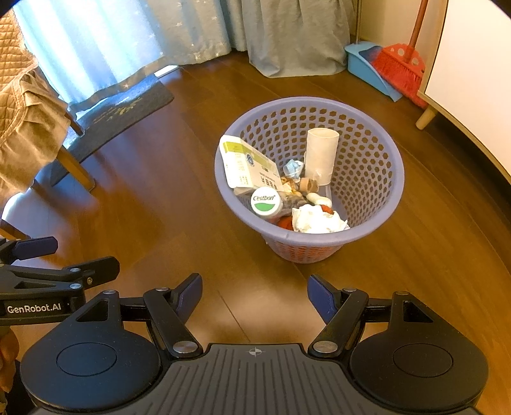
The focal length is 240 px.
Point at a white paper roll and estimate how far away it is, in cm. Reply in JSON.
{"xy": [322, 140], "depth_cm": 35.5}
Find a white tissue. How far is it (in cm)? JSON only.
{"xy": [309, 219], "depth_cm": 28.5}
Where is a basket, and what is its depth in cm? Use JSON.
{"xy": [368, 177], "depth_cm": 34.6}
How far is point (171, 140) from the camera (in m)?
0.63
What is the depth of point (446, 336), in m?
0.05
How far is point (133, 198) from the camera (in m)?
0.55
